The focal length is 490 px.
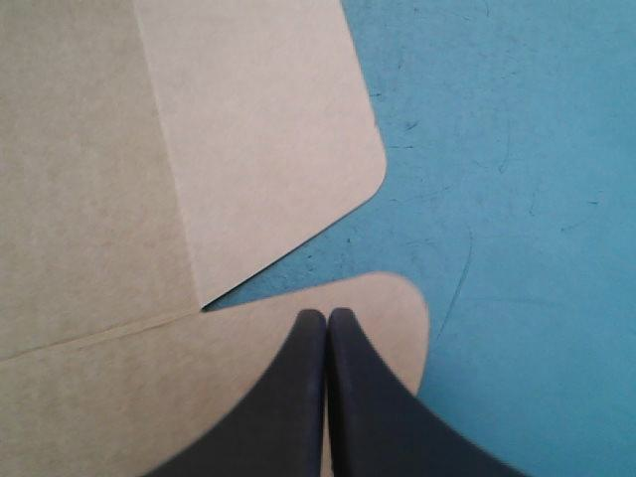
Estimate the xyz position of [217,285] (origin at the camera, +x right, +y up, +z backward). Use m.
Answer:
(-0.044, -0.031, -0.218)

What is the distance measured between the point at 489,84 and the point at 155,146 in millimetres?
162

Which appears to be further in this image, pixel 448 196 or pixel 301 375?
pixel 448 196

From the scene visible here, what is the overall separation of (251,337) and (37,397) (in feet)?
0.298

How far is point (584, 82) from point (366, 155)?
109mm

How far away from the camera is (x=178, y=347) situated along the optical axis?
0.687 ft

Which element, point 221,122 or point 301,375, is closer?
point 301,375

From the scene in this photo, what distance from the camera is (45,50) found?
248 millimetres

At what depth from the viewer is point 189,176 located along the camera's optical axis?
231 millimetres

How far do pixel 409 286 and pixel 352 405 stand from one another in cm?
14.2

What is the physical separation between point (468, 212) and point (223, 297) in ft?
0.382

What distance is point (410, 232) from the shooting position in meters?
0.221

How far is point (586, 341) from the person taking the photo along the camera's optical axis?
0.207 metres

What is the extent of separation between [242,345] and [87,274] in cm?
7.7

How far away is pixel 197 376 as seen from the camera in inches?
8.09

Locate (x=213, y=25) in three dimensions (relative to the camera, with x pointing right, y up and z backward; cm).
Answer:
(-5.2, 9.6, -24.8)

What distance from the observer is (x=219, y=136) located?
0.235m

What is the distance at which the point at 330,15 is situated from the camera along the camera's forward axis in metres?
0.248

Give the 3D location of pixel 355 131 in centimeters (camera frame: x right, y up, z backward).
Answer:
(1.8, 4.0, -23.3)

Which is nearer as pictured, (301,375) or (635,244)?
(301,375)

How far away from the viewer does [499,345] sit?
208mm
